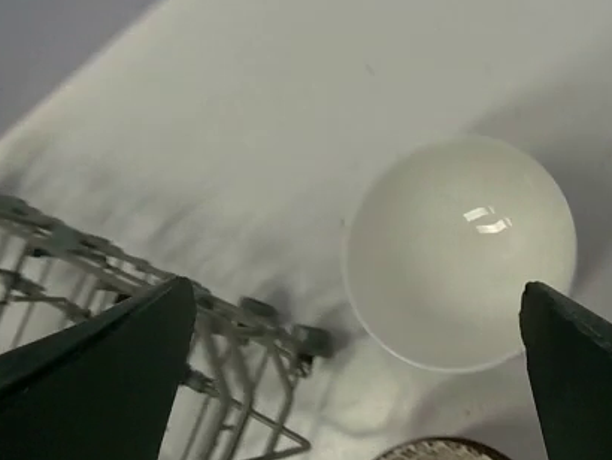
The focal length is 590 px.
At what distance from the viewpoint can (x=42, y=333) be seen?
50.4 centimetres

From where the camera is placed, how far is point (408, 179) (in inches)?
12.14

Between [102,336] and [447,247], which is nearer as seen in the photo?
[102,336]

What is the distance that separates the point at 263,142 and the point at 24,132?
27.2 cm

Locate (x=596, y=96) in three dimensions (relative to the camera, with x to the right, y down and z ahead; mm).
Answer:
(182, -84, 349)

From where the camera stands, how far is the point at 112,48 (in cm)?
56.4

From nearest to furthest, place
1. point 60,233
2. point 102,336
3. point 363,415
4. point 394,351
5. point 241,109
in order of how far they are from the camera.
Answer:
point 102,336 < point 394,351 < point 363,415 < point 60,233 < point 241,109

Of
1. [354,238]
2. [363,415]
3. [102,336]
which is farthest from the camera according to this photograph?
[363,415]

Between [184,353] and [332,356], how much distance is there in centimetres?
25.8

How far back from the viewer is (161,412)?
0.133m

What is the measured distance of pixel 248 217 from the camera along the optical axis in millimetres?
453

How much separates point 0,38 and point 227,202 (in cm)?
24.8

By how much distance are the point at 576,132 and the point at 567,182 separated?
34mm

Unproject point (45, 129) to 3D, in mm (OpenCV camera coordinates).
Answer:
(-243, -95, 582)

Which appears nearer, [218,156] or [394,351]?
[394,351]

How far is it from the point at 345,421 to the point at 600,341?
12.01 inches

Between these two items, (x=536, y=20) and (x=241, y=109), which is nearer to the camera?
(x=536, y=20)

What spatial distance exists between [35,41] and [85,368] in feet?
1.688

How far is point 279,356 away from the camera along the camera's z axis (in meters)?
0.404

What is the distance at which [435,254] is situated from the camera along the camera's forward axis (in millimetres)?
325

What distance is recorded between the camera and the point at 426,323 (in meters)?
0.309

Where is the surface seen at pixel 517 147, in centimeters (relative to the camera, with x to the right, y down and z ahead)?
(13.6, -5.3, 36.7)

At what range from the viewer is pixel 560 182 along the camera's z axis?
349mm
